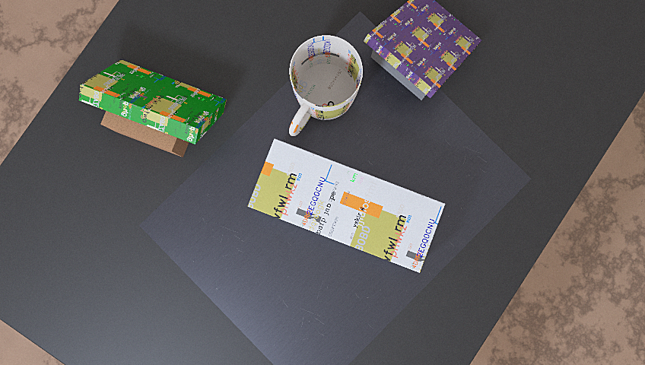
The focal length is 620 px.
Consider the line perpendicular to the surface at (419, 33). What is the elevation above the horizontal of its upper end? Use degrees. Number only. 53
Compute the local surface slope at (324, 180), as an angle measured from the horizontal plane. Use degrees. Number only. 0
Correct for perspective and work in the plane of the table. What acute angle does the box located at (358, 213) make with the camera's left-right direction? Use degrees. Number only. 21
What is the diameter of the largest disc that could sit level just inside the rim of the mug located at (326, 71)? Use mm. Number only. 89
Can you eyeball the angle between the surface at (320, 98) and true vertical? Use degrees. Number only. 90
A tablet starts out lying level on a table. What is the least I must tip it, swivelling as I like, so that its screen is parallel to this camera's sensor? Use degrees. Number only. 5
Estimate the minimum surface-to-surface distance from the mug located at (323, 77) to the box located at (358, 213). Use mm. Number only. 14
